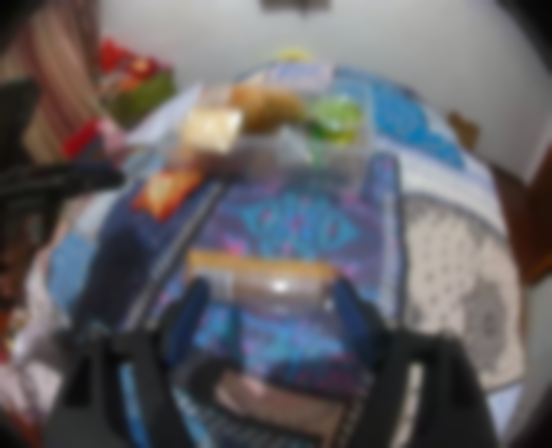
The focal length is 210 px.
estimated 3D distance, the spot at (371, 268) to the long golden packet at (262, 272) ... 3.6 in
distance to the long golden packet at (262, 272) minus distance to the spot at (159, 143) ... -3.6 in
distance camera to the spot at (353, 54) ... 33.9 in
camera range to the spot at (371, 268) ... 6.3 in
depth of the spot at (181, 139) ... 9.0 in
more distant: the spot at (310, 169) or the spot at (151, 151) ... The spot at (151, 151)
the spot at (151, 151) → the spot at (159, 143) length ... 10.1 in
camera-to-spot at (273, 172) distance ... 8.8 in
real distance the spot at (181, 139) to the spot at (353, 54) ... 49.6 in
